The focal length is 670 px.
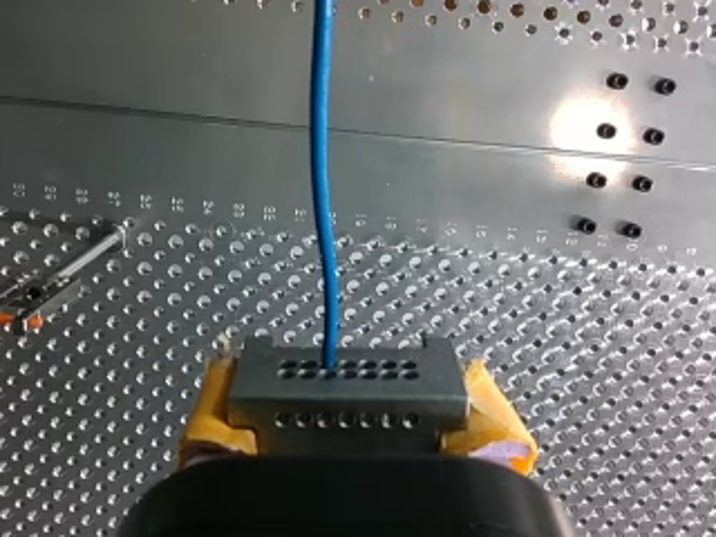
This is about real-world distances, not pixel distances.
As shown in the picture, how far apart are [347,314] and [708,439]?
27.9 cm

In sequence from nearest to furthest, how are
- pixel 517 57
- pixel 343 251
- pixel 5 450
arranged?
pixel 517 57 < pixel 343 251 < pixel 5 450

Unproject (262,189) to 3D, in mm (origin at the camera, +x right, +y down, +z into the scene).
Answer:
(-61, -51, 433)

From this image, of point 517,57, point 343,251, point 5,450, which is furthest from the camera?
point 5,450

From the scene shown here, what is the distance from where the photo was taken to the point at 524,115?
1.400 ft

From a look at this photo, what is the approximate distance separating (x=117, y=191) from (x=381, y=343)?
20.2 centimetres

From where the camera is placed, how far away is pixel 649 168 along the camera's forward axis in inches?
17.28

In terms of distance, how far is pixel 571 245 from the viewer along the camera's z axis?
0.45 metres

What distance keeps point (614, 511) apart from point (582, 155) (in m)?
0.27

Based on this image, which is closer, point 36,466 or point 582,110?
point 582,110

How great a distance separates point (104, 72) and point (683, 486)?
495 millimetres

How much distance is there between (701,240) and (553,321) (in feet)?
0.35

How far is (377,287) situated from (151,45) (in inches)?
8.13

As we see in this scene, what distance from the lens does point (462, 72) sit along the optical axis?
1.372 feet

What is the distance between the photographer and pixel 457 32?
0.41 metres

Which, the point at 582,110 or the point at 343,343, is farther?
the point at 343,343

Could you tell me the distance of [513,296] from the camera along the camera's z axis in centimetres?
46.0

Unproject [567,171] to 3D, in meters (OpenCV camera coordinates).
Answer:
(0.133, -0.062, 0.437)

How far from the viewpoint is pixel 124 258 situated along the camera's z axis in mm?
442

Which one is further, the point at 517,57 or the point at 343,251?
the point at 343,251

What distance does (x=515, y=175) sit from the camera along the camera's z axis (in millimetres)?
437

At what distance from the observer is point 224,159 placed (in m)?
0.43

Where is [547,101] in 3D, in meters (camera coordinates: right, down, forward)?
(0.117, -0.103, 0.425)
